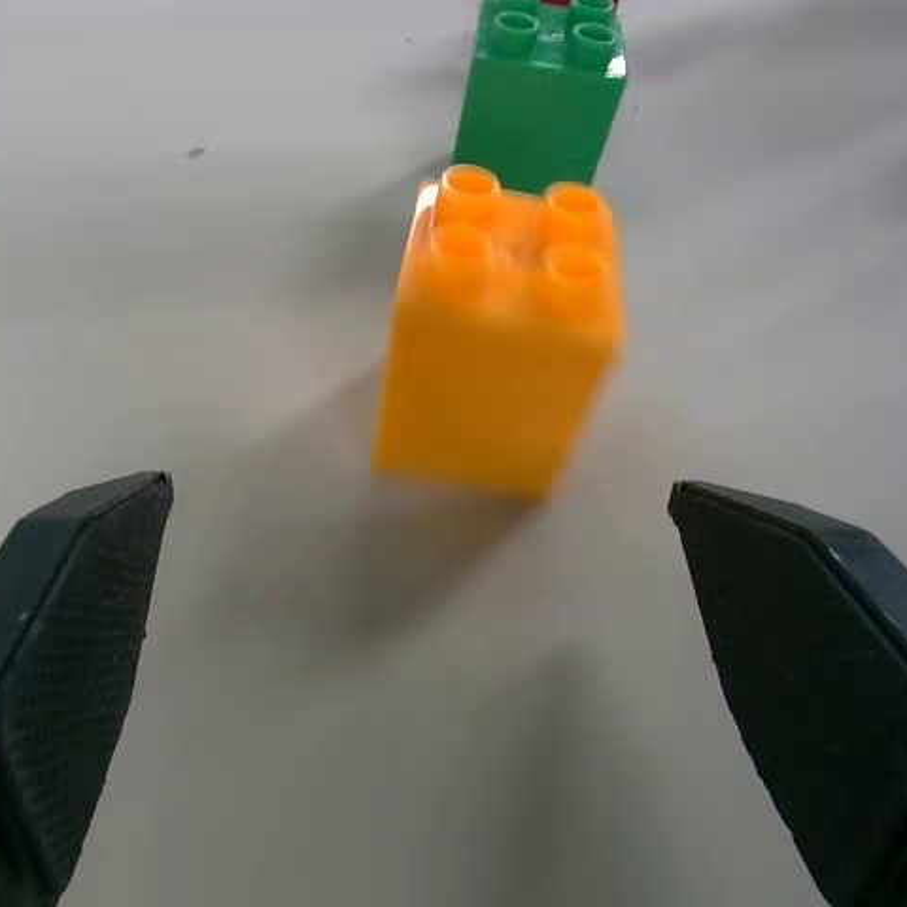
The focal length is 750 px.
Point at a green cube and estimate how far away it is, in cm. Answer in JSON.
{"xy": [541, 89], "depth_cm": 15.8}
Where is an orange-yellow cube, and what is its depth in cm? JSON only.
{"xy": [503, 352], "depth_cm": 10.4}
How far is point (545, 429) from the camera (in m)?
0.11
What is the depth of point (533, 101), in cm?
16.0
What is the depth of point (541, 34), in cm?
16.1
